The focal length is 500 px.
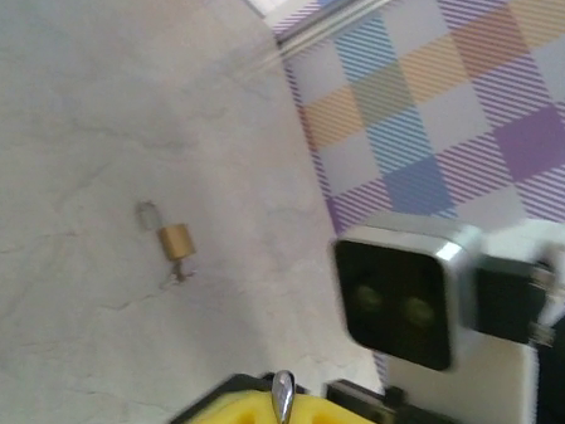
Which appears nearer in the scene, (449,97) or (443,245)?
(443,245)

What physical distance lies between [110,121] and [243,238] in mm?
168

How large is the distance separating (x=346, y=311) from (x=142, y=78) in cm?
33.1

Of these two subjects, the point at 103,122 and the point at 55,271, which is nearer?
the point at 55,271

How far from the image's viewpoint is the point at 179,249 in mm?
362

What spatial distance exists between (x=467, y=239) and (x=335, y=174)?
703 millimetres

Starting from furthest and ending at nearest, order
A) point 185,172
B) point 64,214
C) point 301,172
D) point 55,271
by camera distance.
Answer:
1. point 301,172
2. point 185,172
3. point 64,214
4. point 55,271

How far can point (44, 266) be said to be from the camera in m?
0.264

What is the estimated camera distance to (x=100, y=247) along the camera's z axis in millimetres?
305

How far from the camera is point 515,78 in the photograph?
73.1 centimetres

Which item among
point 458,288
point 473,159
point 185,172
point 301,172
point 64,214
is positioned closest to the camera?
point 458,288

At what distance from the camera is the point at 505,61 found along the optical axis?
0.741 m

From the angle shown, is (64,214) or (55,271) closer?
(55,271)

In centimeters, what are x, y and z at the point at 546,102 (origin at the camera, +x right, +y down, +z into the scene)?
(37.4, -15.5, 70.6)

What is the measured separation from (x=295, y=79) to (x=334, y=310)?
1.518ft

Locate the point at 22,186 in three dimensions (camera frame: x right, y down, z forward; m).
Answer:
(-0.143, -0.014, 0.271)

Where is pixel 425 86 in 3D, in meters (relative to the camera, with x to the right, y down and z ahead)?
(0.226, -0.197, 0.790)

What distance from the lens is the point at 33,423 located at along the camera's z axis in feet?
0.732

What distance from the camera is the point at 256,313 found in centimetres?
44.1

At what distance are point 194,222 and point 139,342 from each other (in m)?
0.131

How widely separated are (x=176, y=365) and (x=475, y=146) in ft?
1.918

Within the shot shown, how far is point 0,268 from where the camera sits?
0.788ft

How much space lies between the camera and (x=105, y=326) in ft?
0.930
